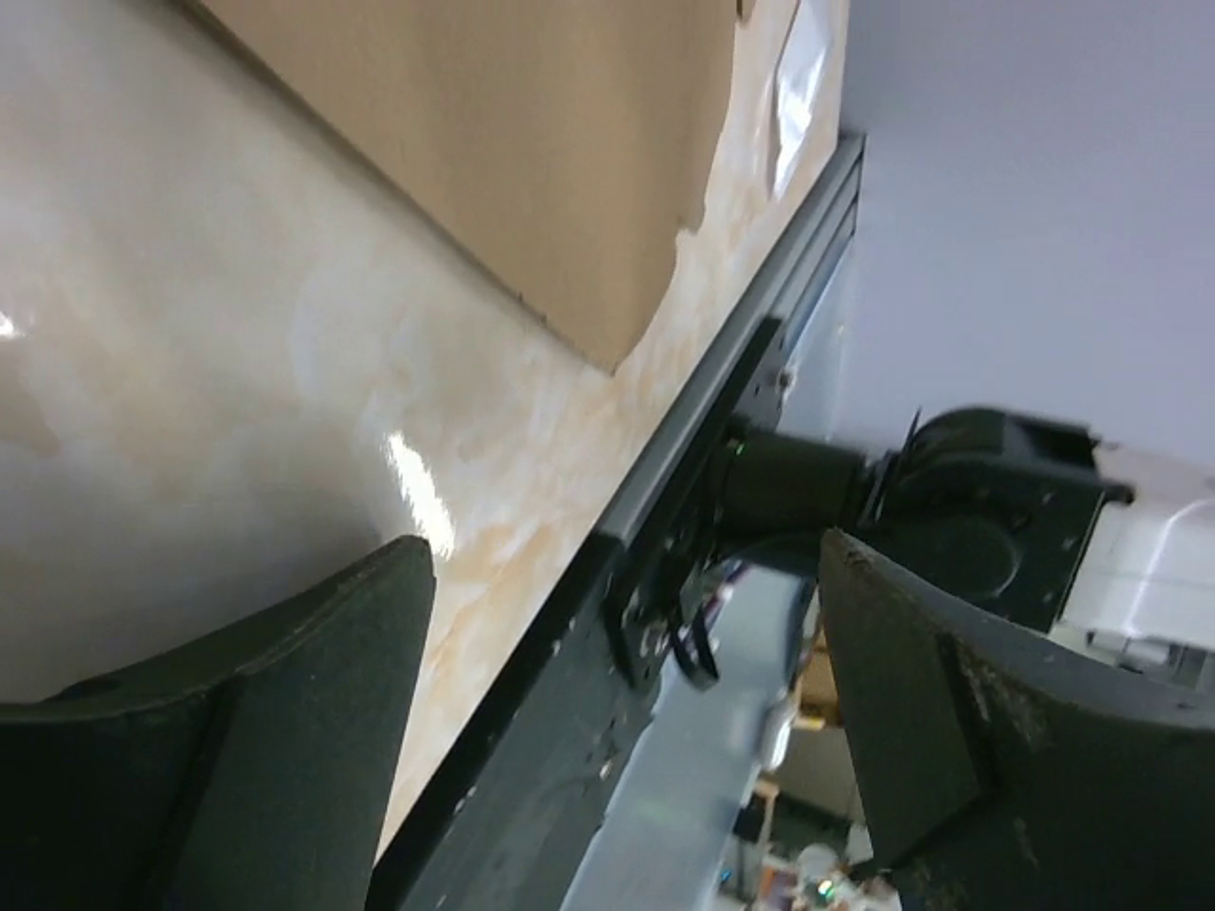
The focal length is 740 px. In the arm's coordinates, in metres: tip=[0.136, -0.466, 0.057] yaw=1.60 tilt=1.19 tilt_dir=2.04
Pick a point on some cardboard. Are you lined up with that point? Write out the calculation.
Cardboard: at (551, 128)
Going straight down, the gripper lands at: (439, 505)
Error right in the image ~ 0.050 m
Error up in the image ~ 0.076 m
Image right, in the arm's axes = (cos(yaw), sin(yaw)) = (cos(1.60), sin(1.60)) = (-0.029, 1.000)
Image up, in the arm's axes = (-sin(yaw), cos(yaw)) = (-1.000, -0.029)
Move = error right * image right + error up * image up = 0.050 * (-0.029, 1.000) + 0.076 * (-1.000, -0.029) = (-0.077, 0.048) m
Goal = tip + move = (0.136, -0.466) + (-0.077, 0.048) = (0.059, -0.418) m
Length of the move = sqrt((-0.077)**2 + 0.048**2) = 0.091 m
Lined up (within 0.02 m)? 0.091 >= 0.02, so no
